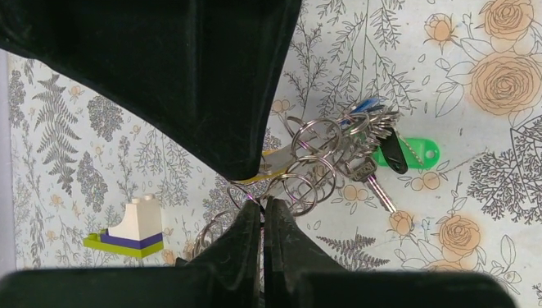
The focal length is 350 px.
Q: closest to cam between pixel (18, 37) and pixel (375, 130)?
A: pixel (18, 37)
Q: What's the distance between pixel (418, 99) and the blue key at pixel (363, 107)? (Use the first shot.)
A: 3.9cm
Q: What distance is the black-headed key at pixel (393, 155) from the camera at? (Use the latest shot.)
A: 24.9cm
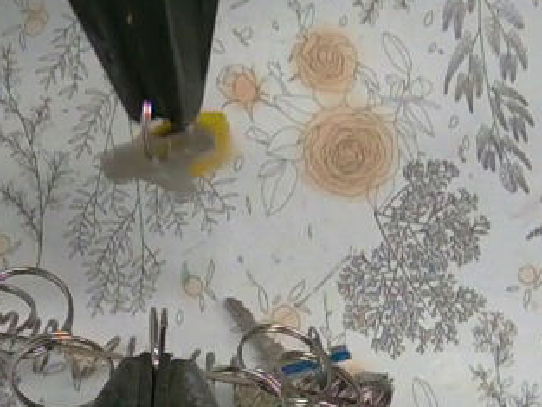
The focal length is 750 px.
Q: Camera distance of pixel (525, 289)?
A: 32.3cm
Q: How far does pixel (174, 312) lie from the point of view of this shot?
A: 31.5cm
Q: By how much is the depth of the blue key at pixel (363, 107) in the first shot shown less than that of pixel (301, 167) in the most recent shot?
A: 6.5cm
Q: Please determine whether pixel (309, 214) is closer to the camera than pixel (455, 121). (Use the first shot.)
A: nope
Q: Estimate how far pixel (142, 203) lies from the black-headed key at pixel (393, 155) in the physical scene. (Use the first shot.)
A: 25.4cm
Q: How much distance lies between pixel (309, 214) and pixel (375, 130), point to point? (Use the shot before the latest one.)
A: 9.3cm
